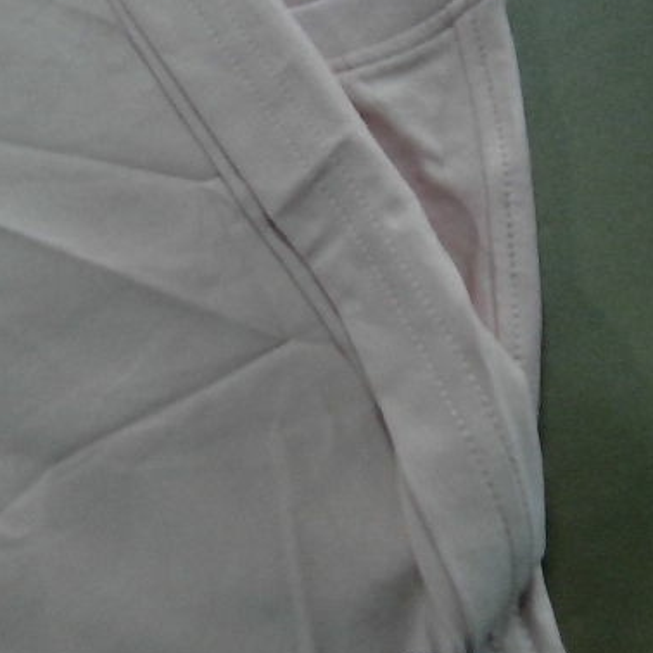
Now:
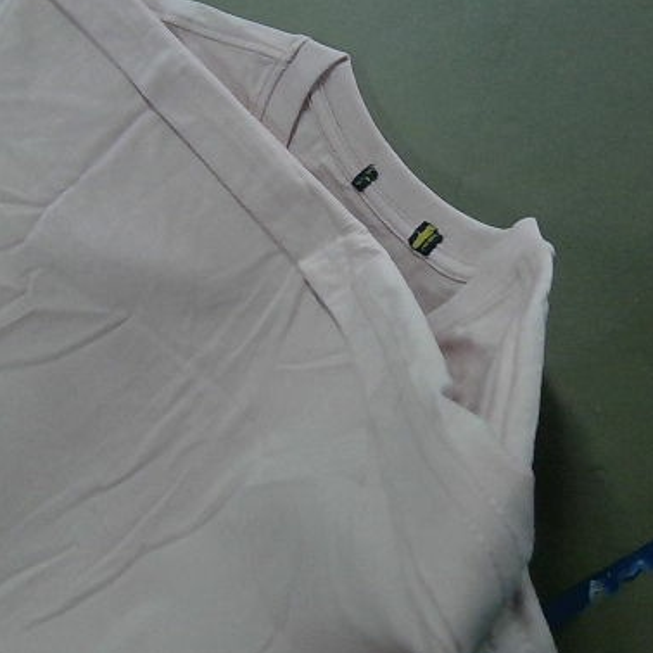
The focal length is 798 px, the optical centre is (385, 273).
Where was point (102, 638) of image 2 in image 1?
out of view
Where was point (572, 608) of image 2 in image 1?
out of view
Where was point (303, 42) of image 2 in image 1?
out of view
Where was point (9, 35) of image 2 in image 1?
out of view
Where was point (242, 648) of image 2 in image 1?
out of view
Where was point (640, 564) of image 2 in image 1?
out of view
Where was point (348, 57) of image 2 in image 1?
out of view
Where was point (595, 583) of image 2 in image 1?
out of view
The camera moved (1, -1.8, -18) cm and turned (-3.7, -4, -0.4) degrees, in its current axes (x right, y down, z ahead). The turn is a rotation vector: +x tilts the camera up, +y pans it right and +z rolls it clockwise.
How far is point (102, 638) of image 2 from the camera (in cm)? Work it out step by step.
In image 1: out of view, so can't triangulate
Depth by eye ≈ 34.0 cm
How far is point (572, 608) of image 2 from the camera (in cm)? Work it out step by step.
In image 1: out of view, so can't triangulate
Depth by eye ≈ 32.4 cm
